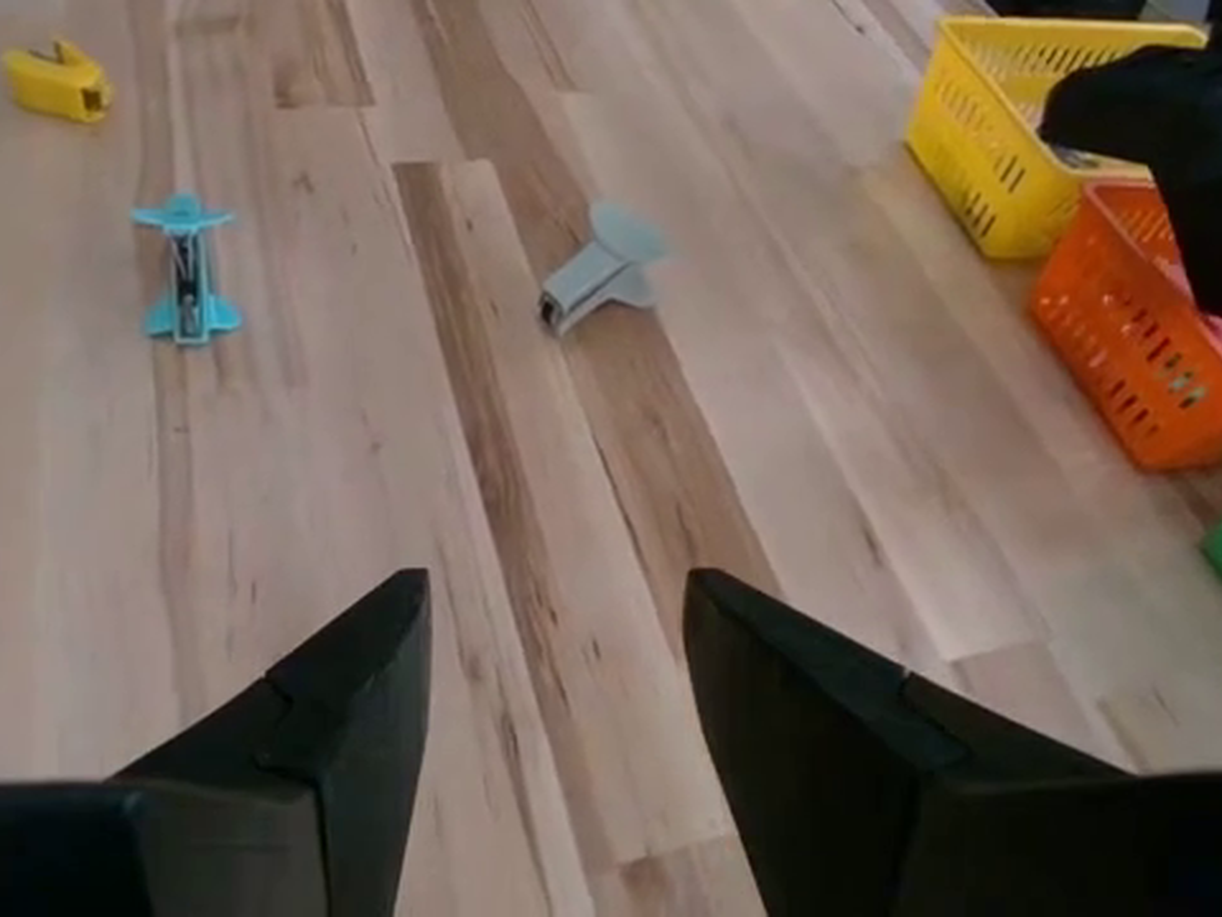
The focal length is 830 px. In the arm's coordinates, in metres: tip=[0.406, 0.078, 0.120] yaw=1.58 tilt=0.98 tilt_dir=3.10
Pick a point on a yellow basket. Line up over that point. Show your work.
Yellow basket: pixel (1011, 189)
Spot straight below the gripper: (493, 816)
Offset right in the image ≈ 0.220 m
Offset up in the image ≈ 0.250 m
Image right, in the arm's axes = (cos(yaw), sin(yaw)) = (cos(1.58), sin(1.58)) = (-0.009, 1.000)
Image up, in the arm's axes = (-sin(yaw), cos(yaw)) = (-1.000, -0.009)
Move = offset right · image right + offset up · image up = 0.220 · (-0.009, 1.000) + 0.250 · (-1.000, -0.009) = (-0.252, 0.218) m
New position = tip + move = (0.406, 0.078) + (-0.252, 0.218) = (0.154, 0.296) m
Length of the move = √((-0.252)² + 0.218²) = 0.333 m
Lined up to begin with (within 0.02 m)? 0.333 ≥ 0.02, so no
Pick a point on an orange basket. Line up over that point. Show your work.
Orange basket: pixel (1174, 380)
Spot straight below the gripper: (493, 816)
Offset right in the image ≈ 0.242 m
Offset up in the image ≈ 0.146 m
Image right, in the arm's axes = (cos(yaw), sin(yaw)) = (cos(1.58), sin(1.58)) = (-0.009, 1.000)
Image up, in the arm's axes = (-sin(yaw), cos(yaw)) = (-1.000, -0.009)
Move = offset right · image right + offset up · image up = 0.242 · (-0.009, 1.000) + 0.146 · (-1.000, -0.009) = (-0.148, 0.241) m
New position = tip + move = (0.406, 0.078) + (-0.148, 0.241) = (0.258, 0.319) m
Length of the move = √((-0.148)² + 0.241²) = 0.283 m
Lined up to begin with (within 0.02 m)? 0.283 ≥ 0.02, so no
